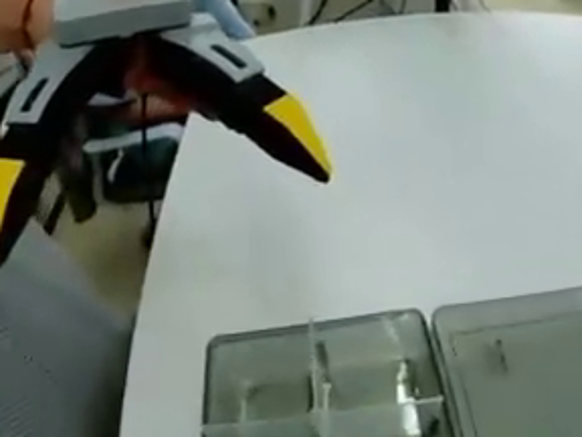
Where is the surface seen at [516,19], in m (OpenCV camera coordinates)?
(0.389, -0.373, 0.632)

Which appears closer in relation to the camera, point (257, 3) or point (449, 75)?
point (449, 75)

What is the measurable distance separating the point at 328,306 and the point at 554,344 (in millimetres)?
144

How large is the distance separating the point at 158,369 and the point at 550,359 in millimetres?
242

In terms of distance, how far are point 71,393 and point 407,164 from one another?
32.3cm

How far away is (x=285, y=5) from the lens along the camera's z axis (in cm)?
278.4

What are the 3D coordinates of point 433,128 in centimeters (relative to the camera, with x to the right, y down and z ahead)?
(13.9, -9.2, 40.3)

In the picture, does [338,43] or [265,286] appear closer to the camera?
[265,286]

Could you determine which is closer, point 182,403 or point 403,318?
point 403,318

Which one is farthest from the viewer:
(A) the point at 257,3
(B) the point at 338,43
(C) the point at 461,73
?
(A) the point at 257,3

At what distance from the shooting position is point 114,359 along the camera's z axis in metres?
0.281

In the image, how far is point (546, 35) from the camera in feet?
1.863

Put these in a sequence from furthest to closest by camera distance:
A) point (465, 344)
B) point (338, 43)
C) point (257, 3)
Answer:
point (257, 3)
point (338, 43)
point (465, 344)

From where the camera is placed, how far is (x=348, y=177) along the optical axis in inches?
14.54

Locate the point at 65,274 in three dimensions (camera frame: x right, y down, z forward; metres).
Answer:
(-0.161, 0.034, 0.272)

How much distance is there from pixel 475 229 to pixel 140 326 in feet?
0.849

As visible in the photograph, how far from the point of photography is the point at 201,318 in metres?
0.289

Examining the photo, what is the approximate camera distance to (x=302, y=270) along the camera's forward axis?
0.992ft

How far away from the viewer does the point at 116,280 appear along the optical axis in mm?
1389

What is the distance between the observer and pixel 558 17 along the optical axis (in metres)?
0.637

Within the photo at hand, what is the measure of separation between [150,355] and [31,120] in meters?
0.175

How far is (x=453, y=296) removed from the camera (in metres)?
0.259

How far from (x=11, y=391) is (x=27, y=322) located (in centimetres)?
4.7
